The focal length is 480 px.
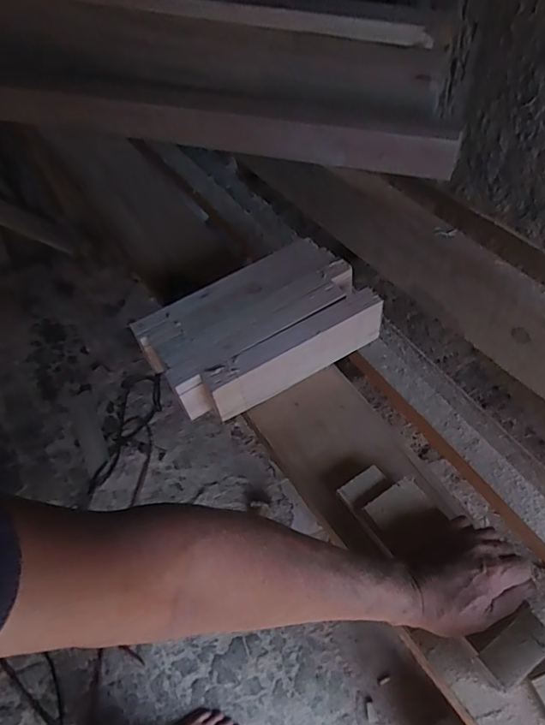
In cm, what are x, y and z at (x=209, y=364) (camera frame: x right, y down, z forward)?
(-7.1, 0.7, 58.4)

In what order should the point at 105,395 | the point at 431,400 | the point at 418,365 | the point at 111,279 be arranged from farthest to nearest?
1. the point at 111,279
2. the point at 105,395
3. the point at 418,365
4. the point at 431,400

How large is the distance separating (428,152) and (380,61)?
174 millimetres

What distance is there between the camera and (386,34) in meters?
0.888

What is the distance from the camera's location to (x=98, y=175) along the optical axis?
47.45 inches

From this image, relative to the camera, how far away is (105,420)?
1.446 meters

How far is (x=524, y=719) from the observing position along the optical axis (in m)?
0.363

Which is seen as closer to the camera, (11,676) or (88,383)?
(11,676)

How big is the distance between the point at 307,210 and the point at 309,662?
0.997 m

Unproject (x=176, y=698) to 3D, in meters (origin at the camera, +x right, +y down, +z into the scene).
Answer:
(-0.212, 0.742, 0.975)

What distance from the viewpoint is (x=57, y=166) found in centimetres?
128.7

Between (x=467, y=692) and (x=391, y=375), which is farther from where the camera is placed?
(x=391, y=375)

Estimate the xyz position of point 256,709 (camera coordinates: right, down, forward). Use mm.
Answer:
(-36, 755, 941)

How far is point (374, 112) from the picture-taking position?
3.056ft

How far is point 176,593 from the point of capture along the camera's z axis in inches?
10.55

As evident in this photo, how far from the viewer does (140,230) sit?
1340mm

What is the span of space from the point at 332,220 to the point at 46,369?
1039 millimetres

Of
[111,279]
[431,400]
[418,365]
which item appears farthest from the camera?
[111,279]

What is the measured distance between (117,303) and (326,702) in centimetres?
139.2

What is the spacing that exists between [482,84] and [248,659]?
1.269 m

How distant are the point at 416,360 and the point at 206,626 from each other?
1.887 feet

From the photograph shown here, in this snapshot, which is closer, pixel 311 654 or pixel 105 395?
pixel 311 654

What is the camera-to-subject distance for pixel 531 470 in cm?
62.6
